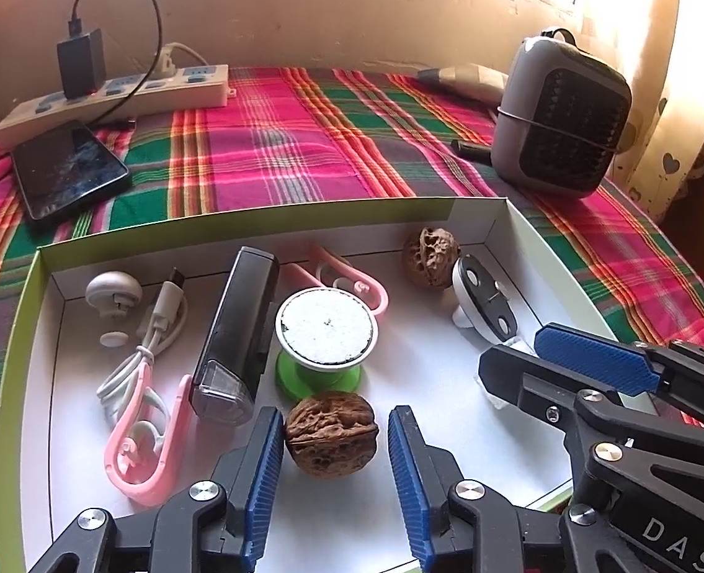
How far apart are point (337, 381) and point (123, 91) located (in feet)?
1.101

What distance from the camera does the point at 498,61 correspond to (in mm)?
528

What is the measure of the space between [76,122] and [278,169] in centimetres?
21.5

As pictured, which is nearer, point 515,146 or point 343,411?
point 343,411

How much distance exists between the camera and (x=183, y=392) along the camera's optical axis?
11.3 centimetres

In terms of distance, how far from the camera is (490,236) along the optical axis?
0.713 feet

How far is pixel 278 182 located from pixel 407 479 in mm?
197

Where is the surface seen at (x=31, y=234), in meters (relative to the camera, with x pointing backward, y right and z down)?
(-0.173, -0.196, -0.038)

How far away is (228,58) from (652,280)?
0.535 meters

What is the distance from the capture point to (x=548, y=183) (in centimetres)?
28.4

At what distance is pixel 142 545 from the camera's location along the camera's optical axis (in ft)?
0.186

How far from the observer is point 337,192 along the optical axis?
0.779 feet

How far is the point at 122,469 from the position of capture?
93 millimetres

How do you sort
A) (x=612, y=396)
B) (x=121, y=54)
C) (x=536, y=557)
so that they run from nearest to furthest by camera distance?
(x=536, y=557) < (x=612, y=396) < (x=121, y=54)

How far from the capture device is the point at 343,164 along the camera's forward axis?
0.867ft

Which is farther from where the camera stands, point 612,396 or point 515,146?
point 515,146

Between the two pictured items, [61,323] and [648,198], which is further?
[648,198]

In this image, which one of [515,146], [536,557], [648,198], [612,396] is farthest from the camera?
[648,198]

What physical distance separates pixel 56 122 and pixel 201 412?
337mm

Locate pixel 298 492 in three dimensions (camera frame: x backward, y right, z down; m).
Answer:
(-0.114, -0.018, 0.069)

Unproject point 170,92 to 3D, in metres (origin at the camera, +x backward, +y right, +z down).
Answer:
(-0.290, -0.163, -0.182)

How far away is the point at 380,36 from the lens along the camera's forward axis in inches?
18.21

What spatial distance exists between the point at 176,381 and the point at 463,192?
0.753ft
